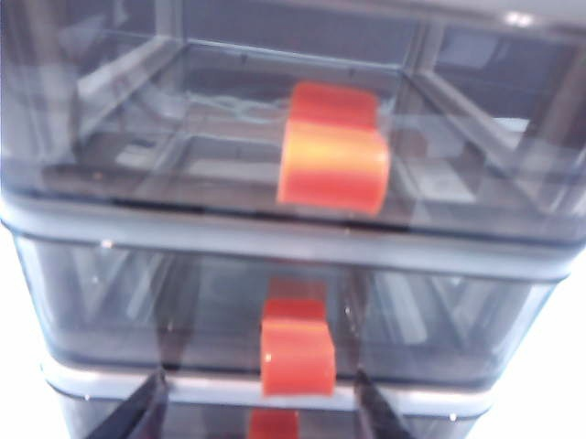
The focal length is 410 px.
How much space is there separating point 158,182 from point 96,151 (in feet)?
0.04

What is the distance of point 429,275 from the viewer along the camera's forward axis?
0.291 ft

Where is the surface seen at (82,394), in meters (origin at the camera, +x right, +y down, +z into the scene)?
(-0.054, 0.043, 0.104)

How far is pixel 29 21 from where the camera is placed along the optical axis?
67mm

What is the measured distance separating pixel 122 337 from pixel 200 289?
0.079 ft

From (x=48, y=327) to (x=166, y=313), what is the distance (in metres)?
0.03

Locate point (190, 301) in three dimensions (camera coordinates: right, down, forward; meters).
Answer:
(-0.025, 0.018, 0.093)

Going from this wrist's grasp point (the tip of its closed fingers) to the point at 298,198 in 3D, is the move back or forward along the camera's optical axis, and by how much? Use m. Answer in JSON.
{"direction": "back", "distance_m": 0.023}

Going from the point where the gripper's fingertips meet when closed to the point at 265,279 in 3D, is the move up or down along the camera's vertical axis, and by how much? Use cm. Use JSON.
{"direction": "up", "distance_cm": 2.5}

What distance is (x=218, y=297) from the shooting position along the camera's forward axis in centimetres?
9.3

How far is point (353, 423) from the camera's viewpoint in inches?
4.47

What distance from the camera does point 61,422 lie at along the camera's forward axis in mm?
111

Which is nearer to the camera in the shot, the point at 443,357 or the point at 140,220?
the point at 140,220

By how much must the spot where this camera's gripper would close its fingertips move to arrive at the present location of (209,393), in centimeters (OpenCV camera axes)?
(-1.4, 0.6, 1.0)

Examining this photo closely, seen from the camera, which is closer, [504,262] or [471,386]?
[504,262]

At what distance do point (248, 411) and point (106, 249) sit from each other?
0.06m

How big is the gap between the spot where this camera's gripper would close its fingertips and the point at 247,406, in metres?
0.02

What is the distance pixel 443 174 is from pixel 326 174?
0.03 m

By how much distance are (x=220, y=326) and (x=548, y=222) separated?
7.4 cm

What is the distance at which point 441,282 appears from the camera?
0.09 metres

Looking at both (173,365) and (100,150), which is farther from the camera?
(173,365)

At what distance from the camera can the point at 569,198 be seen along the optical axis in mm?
84

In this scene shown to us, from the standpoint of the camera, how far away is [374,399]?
8.5cm

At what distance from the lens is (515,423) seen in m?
0.18

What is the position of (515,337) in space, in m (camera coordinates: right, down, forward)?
(0.052, 0.028, 0.101)
